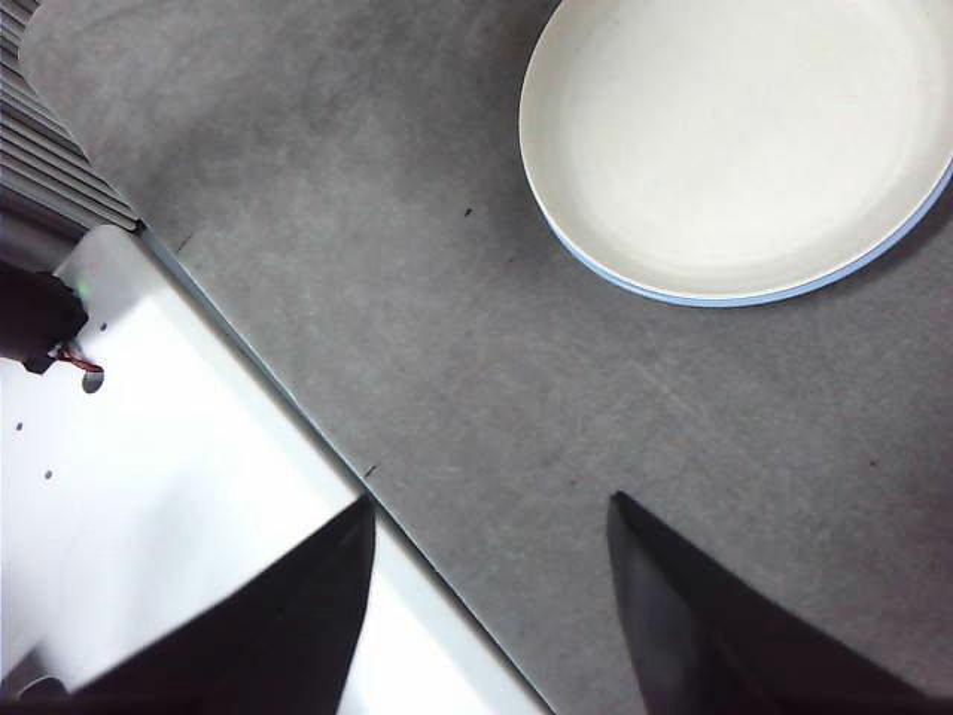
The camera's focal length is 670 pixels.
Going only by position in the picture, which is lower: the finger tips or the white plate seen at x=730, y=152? the finger tips
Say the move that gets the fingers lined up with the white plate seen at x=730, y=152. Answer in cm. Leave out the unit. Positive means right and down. [12.0, -4.5]
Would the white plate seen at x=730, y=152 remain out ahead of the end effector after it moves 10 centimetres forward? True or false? true
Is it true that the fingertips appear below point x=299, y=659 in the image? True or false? false
